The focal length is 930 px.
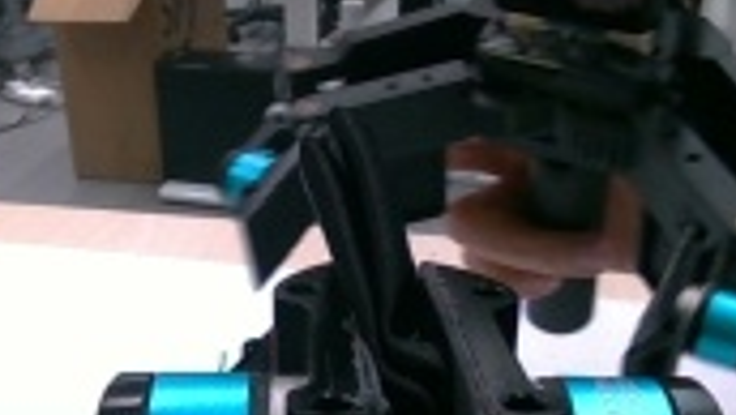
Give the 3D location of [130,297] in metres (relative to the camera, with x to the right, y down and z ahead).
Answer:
(-0.145, 0.055, 0.555)

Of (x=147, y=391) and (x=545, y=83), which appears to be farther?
(x=545, y=83)

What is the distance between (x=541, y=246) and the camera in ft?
0.917

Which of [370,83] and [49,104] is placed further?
[49,104]

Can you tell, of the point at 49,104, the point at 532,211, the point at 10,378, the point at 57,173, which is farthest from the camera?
the point at 49,104

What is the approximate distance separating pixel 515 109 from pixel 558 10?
0.028 metres

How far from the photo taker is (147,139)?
2288 mm

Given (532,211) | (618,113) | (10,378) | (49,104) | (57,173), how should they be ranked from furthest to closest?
1. (49,104)
2. (57,173)
3. (10,378)
4. (532,211)
5. (618,113)

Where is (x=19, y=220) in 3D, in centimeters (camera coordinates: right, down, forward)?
(-26.7, 1.0, 69.6)

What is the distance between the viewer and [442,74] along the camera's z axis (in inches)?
9.78

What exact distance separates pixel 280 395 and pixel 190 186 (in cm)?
222.9

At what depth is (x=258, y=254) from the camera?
226 millimetres

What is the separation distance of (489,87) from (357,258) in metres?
0.159

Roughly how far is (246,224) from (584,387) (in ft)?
0.472

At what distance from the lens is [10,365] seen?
483 mm

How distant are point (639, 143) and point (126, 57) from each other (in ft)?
6.892

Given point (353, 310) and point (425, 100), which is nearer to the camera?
point (353, 310)

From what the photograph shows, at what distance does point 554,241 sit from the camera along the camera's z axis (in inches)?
11.01

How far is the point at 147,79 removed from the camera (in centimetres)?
222.2

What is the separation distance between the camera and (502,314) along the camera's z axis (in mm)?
105

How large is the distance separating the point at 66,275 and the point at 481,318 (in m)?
0.525

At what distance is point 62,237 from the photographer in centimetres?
65.9

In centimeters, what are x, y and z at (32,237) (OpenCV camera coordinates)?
(-24.5, 2.2, 66.1)
